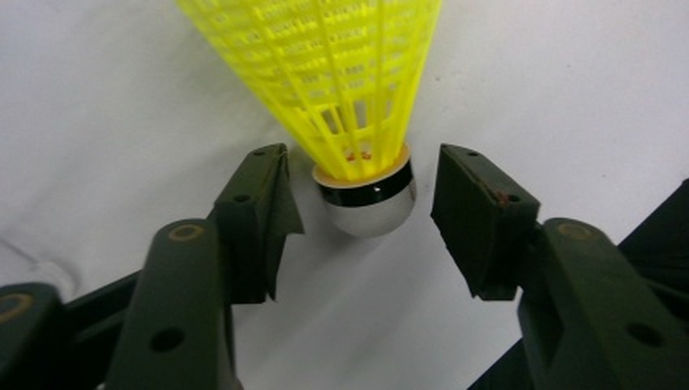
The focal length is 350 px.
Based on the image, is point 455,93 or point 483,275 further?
point 455,93

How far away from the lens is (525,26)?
147mm

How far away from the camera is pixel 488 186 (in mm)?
86

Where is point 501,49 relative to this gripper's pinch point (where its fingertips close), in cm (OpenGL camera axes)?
(6.2, 5.7, -4.1)

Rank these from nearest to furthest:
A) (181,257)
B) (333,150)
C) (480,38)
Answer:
(181,257) → (333,150) → (480,38)

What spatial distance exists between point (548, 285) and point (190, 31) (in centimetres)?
12.6

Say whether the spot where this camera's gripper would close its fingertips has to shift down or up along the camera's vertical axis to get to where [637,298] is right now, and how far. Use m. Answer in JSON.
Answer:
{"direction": "down", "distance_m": 0.022}

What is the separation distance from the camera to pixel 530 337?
0.07 m

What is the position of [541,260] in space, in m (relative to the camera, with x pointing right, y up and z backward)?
(0.042, -0.014, -0.075)

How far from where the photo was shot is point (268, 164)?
9.7 cm

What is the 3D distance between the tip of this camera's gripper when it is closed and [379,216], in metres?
0.01

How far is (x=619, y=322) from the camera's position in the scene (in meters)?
0.05

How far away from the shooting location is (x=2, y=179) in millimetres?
111

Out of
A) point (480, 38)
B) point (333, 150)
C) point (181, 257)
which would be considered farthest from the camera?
point (480, 38)

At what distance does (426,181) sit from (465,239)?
0.231 ft

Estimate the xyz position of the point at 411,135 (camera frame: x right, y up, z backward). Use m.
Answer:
(0.029, 0.026, -0.154)

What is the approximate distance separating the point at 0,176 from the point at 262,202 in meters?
0.09

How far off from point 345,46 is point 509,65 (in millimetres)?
107

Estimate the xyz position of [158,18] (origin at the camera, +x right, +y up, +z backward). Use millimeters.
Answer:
(-60, 57, -112)

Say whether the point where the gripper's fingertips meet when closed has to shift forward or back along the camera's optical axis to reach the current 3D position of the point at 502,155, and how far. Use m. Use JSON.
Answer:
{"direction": "forward", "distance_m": 0.060}

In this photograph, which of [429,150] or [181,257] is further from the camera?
[429,150]

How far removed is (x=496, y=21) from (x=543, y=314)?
12.0cm

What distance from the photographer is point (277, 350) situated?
0.508ft

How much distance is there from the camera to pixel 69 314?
65mm

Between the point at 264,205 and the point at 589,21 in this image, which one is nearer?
the point at 264,205

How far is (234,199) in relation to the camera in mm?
78

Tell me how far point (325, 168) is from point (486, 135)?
0.10m
